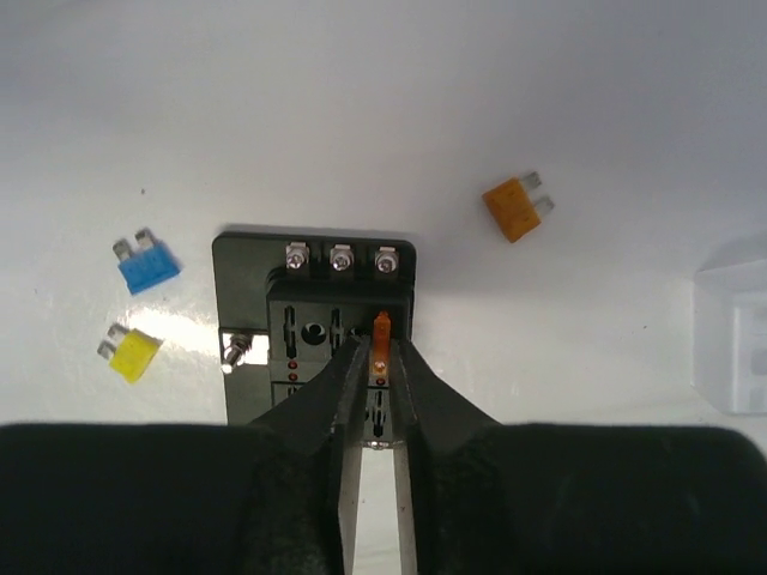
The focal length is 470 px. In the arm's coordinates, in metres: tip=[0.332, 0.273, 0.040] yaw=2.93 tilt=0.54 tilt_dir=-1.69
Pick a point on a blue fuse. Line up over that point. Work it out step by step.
Blue fuse: at (145, 268)
Spot straight below the gripper: (369, 347)
Offset right in the image: about -0.081 m
Offset up in the image: about 0.019 m
Image right, in the arm's axes = (cos(yaw), sin(yaw)) = (cos(2.93), sin(2.93)) = (-0.978, 0.210)
Image up, in the arm's axes = (-sin(yaw), cos(yaw)) = (-0.210, -0.978)
Move = offset right * image right + offset up * image up = -0.081 * (-0.978, 0.210) + 0.019 * (-0.210, -0.978) = (0.075, -0.036) m
Target = tip + move = (0.332, 0.273) + (0.075, -0.036) = (0.407, 0.237) m
Distance to move = sqrt(0.075^2 + (-0.036)^2) = 0.083 m
Lined up before moving (within 0.02 m)? 0.083 >= 0.02, so no
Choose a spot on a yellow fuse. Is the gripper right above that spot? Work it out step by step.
Yellow fuse: at (128, 352)
Spot straight below the gripper: (369, 347)
Offset right in the image: about -0.095 m
Offset up in the image: about -0.014 m
Image right, in the arm's axes = (cos(yaw), sin(yaw)) = (cos(2.93), sin(2.93)) = (-0.978, 0.210)
Image up, in the arm's axes = (-sin(yaw), cos(yaw)) = (-0.210, -0.978)
Move = offset right * image right + offset up * image up = -0.095 * (-0.978, 0.210) + (-0.014) * (-0.210, -0.978) = (0.096, -0.006) m
Target = tip + move = (0.332, 0.273) + (0.096, -0.006) = (0.428, 0.267) m
Distance to move = sqrt(0.096^2 + (-0.006)^2) = 0.096 m
Lined up (within 0.02 m)? 0.096 >= 0.02, so no
